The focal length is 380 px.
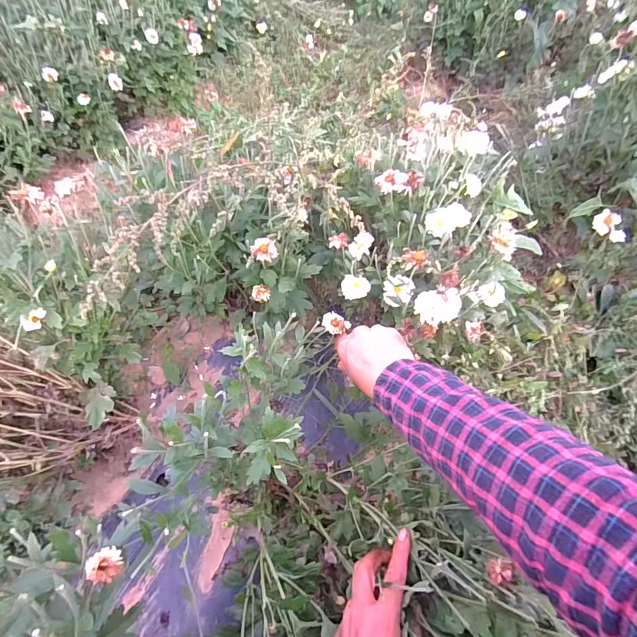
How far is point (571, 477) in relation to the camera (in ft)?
0.756

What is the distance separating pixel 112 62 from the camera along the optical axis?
983mm

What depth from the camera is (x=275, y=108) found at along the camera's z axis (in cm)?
149.3

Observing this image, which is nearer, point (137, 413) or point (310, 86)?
point (137, 413)

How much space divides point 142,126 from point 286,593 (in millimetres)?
1510

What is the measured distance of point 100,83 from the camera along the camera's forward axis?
0.962 meters

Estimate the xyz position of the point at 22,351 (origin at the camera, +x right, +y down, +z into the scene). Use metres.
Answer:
(-0.447, 0.049, 0.578)

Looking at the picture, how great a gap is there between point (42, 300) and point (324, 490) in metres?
0.459

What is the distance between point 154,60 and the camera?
3.745ft

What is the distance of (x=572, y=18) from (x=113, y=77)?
140.9 cm

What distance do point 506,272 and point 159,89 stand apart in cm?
119.7

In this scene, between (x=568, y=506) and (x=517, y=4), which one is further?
(x=517, y=4)

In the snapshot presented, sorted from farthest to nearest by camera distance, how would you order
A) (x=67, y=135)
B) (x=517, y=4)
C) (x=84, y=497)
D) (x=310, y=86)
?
(x=310, y=86)
(x=517, y=4)
(x=67, y=135)
(x=84, y=497)

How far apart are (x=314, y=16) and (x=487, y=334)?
6.051ft

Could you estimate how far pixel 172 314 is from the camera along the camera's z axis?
882mm

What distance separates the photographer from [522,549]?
0.795 feet

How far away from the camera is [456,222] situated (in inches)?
19.95

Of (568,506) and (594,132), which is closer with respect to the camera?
(568,506)

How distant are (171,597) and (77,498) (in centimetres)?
22.8

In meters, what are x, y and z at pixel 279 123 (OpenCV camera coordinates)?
(-0.065, -0.329, 0.645)

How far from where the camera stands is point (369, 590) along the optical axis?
0.367m

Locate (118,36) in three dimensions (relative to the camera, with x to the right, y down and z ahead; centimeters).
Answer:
(-53.9, -76.0, 103.5)

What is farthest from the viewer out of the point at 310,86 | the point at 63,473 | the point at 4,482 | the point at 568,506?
the point at 310,86
